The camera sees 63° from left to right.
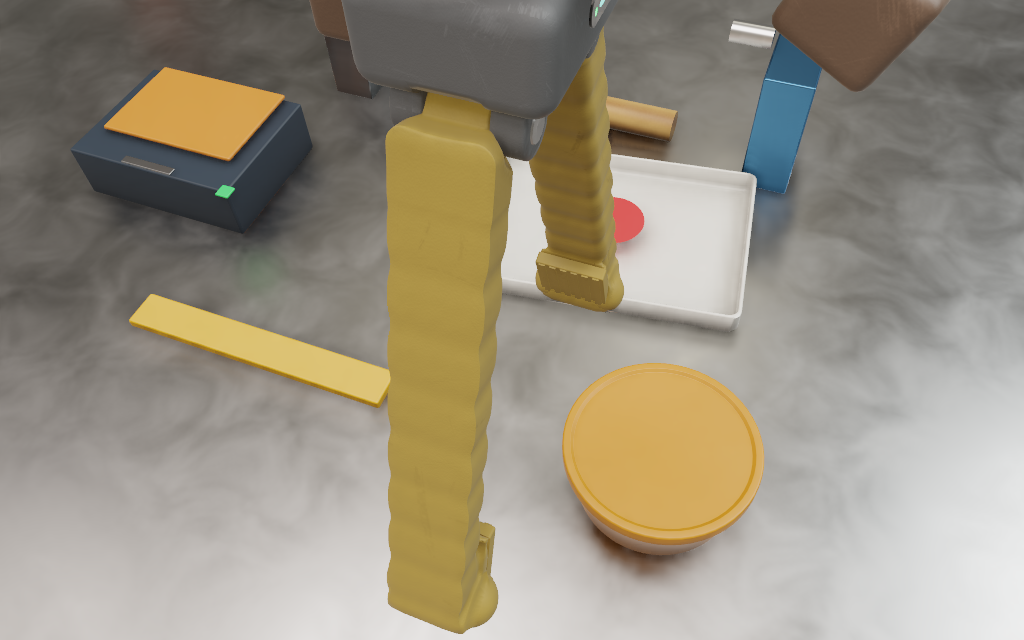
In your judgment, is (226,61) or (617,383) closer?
(617,383)

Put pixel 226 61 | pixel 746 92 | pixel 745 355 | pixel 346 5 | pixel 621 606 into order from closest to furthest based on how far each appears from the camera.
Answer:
1. pixel 346 5
2. pixel 621 606
3. pixel 745 355
4. pixel 746 92
5. pixel 226 61

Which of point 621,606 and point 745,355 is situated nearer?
point 621,606

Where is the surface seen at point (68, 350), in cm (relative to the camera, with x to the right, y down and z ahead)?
(-34.3, 2.4, 64.6)

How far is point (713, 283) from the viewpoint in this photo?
2.158 ft

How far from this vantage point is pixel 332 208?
2.395ft

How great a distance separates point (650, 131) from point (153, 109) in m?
0.44

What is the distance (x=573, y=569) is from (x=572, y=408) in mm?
101

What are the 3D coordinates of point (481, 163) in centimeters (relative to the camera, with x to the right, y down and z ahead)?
(-0.7, -3.7, 19.5)

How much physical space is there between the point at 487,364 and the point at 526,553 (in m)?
0.33

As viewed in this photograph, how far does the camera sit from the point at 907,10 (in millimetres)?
148

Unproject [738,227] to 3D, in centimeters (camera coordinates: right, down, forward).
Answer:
(18.8, -7.7, 69.3)

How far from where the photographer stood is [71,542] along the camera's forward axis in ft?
1.80

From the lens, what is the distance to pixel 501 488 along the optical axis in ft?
1.84

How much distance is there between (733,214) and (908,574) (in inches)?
12.39

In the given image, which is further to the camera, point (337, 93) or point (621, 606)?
point (337, 93)

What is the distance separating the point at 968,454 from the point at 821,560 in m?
0.14

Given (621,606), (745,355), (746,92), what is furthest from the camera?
(746,92)

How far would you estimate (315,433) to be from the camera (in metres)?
0.59

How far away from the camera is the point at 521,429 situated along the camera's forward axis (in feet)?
1.93

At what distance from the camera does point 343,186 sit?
747mm

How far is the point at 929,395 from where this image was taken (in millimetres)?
591

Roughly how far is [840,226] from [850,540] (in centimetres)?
27.9
